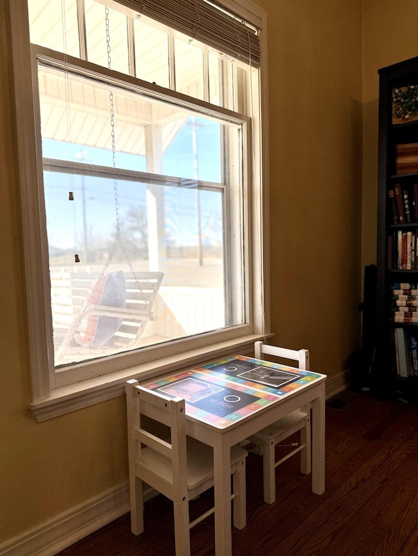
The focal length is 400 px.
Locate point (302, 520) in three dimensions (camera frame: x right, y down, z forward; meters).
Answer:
(0.40, 1.05, 1.71)

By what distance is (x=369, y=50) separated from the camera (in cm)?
326

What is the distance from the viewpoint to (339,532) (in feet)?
5.38

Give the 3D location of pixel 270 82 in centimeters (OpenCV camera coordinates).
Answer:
(38, -120, 243)

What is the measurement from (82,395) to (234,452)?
65cm

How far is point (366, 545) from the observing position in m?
1.57

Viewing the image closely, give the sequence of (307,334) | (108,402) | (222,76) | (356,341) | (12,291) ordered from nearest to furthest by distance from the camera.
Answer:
(12,291), (108,402), (222,76), (307,334), (356,341)

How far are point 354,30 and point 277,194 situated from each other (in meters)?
1.75

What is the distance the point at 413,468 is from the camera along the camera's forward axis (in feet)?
6.82

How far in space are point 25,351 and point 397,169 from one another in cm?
274

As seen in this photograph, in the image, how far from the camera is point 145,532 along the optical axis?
1662 millimetres

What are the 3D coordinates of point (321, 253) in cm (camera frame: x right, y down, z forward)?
(84, -18, 296)

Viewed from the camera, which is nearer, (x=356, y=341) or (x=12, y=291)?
(x=12, y=291)

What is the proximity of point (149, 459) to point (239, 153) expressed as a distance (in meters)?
1.74

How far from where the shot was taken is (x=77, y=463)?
1.62 metres

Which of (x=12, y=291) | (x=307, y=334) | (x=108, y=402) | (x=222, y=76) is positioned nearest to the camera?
(x=12, y=291)

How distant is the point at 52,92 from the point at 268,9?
149 centimetres

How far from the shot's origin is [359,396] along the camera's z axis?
3.07m

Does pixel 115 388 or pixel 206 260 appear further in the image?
pixel 206 260

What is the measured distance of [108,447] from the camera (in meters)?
1.72

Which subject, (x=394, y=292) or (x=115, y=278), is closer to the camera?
(x=115, y=278)

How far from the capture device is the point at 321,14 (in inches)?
111

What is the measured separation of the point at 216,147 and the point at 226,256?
2.16ft
